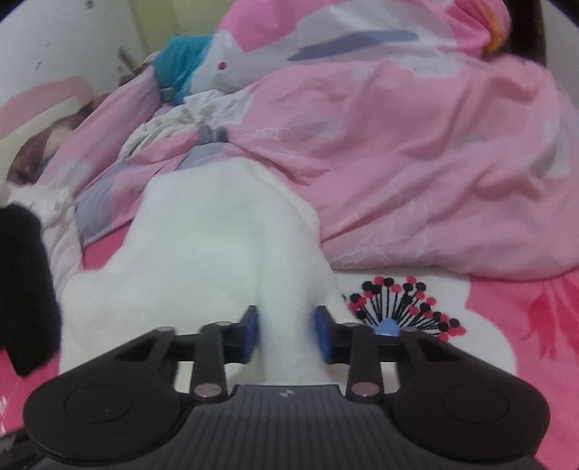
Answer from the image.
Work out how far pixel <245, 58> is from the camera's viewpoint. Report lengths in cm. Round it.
about 49 cm

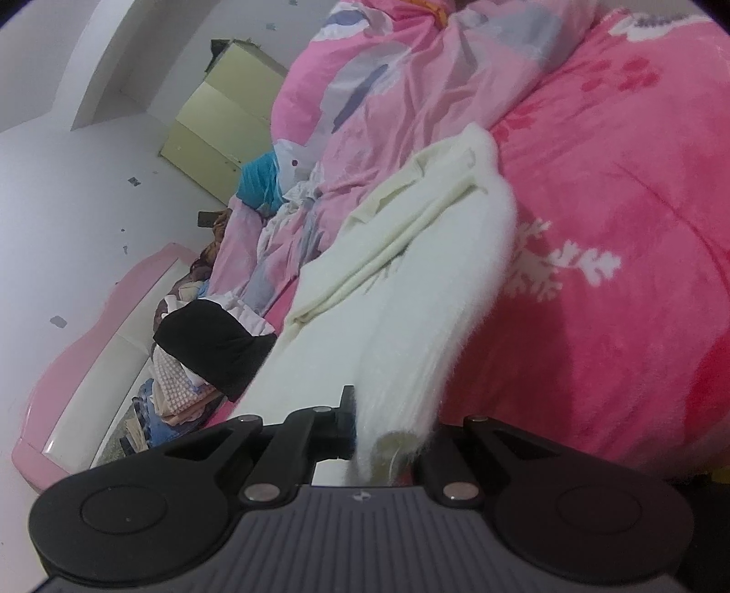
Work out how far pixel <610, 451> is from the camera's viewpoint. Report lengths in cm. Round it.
about 13 cm

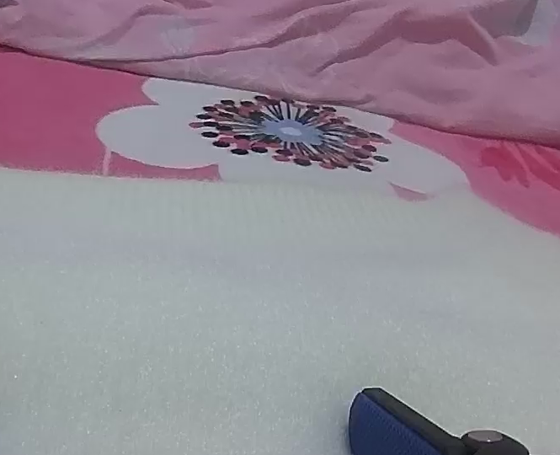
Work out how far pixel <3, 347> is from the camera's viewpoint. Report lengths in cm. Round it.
about 13 cm

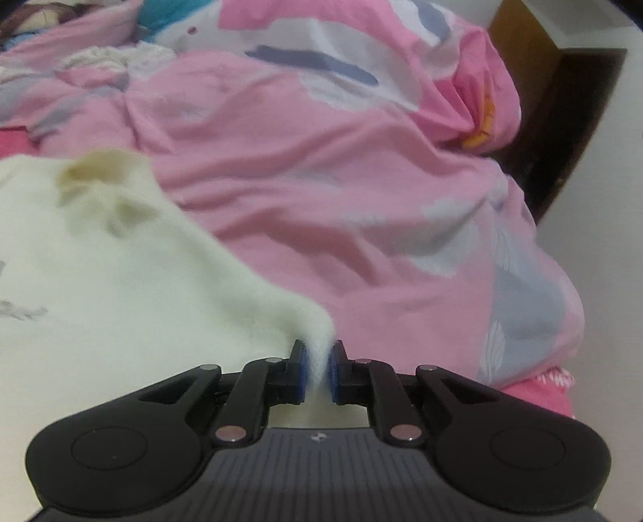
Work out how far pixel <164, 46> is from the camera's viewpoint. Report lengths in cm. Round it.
about 46 cm

